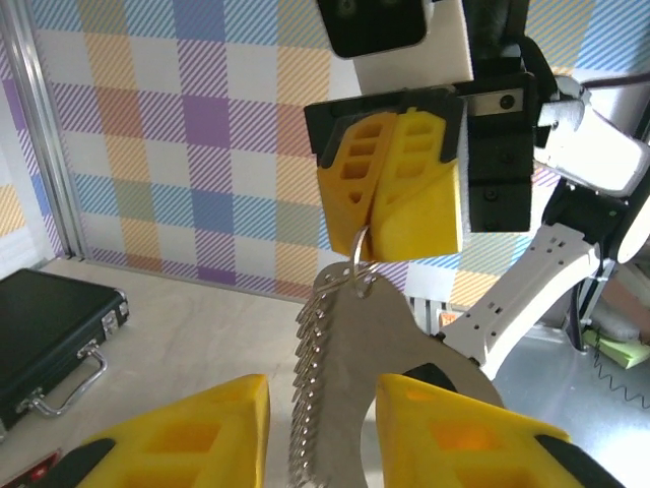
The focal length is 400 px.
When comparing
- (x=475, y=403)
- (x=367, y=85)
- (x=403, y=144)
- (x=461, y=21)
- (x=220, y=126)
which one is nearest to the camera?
(x=475, y=403)

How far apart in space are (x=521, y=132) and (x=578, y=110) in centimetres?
14.9

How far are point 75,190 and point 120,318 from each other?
373 millimetres

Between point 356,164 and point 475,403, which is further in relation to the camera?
point 356,164

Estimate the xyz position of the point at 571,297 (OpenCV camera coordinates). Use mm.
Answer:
(432, 89, 678)

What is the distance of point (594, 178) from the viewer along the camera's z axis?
1.193 ft

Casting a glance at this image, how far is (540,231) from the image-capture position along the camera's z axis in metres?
0.458

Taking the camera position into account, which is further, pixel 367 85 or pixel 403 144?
pixel 367 85

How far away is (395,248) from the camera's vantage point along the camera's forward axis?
12.4cm

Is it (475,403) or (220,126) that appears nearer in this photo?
(475,403)

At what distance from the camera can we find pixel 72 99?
0.751 metres

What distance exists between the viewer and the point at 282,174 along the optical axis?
73.1cm

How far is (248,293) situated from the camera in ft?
2.495

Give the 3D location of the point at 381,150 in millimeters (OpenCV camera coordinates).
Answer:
(22, -34, 143)

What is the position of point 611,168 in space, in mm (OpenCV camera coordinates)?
(274, -72, 370)

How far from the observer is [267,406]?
9.3cm

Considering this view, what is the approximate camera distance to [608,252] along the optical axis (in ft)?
1.404

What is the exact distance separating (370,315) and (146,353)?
0.578 metres

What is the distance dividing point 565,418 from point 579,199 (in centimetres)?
30.8

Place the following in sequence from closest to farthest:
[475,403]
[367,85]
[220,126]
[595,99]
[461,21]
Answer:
[475,403], [461,21], [367,85], [595,99], [220,126]

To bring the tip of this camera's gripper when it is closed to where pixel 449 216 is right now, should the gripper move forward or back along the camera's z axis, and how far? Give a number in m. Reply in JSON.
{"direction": "forward", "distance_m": 0.036}

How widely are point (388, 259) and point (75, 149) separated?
2.864 ft

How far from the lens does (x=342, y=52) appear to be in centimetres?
16.6

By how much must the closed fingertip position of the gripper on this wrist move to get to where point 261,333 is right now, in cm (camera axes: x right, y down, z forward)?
(-9.7, 11.2, 56.9)

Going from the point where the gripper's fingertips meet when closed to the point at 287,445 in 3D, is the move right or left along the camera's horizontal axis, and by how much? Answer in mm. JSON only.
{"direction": "left", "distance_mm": 39}

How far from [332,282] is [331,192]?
0.033m

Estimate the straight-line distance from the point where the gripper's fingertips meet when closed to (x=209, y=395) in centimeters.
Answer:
2.7
